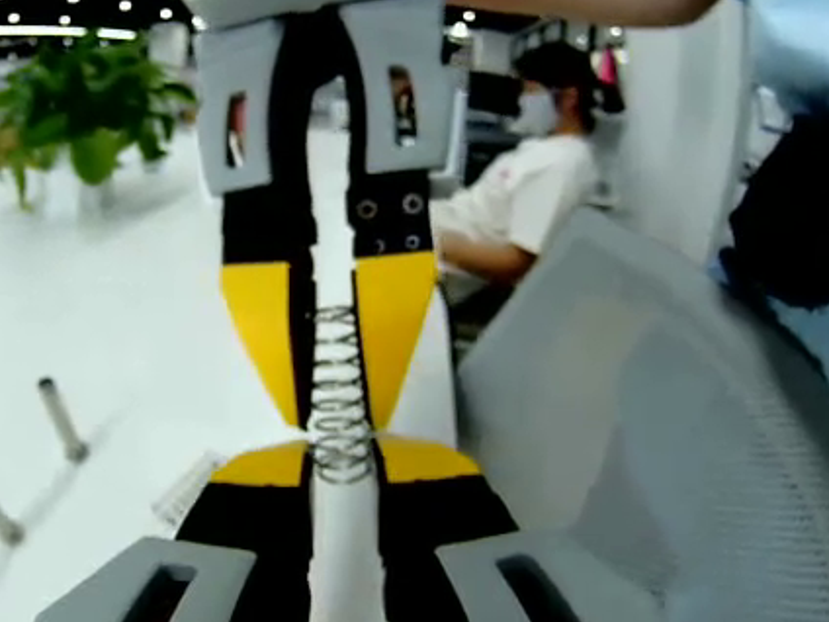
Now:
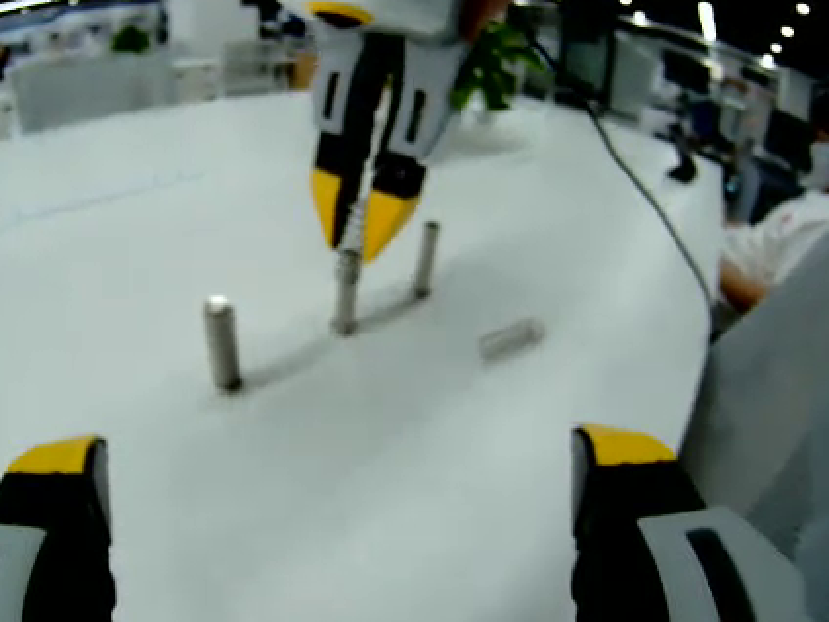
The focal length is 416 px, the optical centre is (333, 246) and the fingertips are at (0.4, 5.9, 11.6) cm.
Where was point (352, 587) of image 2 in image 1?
out of view
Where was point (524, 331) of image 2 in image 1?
[203, 476]
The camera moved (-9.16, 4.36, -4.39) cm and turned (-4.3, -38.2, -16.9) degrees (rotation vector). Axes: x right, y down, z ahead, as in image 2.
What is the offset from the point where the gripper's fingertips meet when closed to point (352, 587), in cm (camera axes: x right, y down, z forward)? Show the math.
In image 1: out of view, so can't triangulate
Depth by eye ≈ 12.3 cm
Right of the camera ≈ 0.8 cm
Down from the camera ≈ 13.4 cm
Offset = (right, down, depth) − fingertips = (0.8, 13.4, 12.3) − (0.4, 5.9, 11.6) = (0.4, 7.5, 0.7) cm
Is that point where the fingertips would close? no
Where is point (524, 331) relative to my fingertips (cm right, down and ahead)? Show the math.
In image 1: (203, 476)
Lens distortion: too large to triangulate
Depth by eye ≈ 25.5 cm
Right of the camera ≈ 12.9 cm
Down from the camera ≈ 5.7 cm
Offset = (right, down, depth) − fingertips = (12.9, 5.7, 25.5) − (0.4, 5.9, 11.6) = (12.5, -0.2, 13.9) cm
Is that point where the fingertips would close? no
